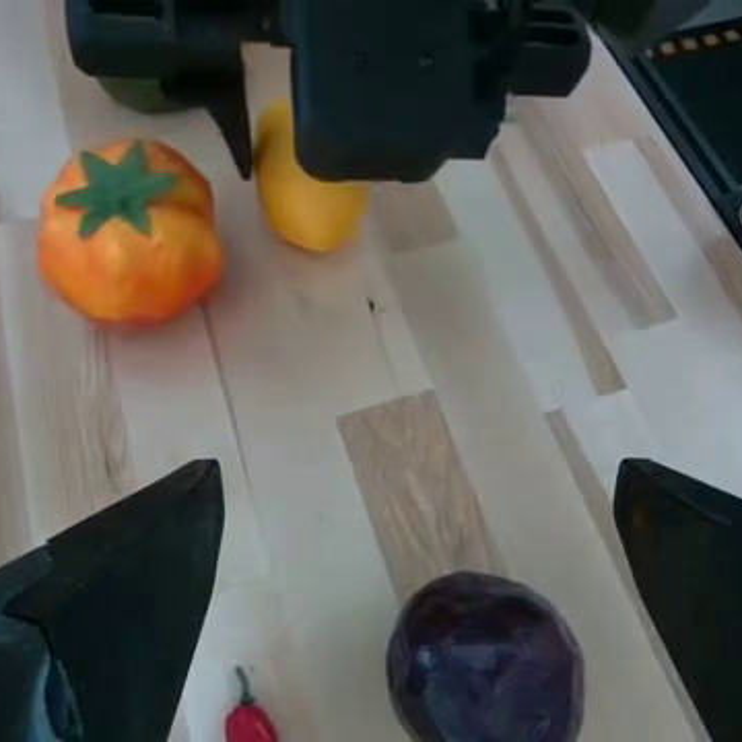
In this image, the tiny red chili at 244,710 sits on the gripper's left.
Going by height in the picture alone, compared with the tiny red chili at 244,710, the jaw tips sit higher.
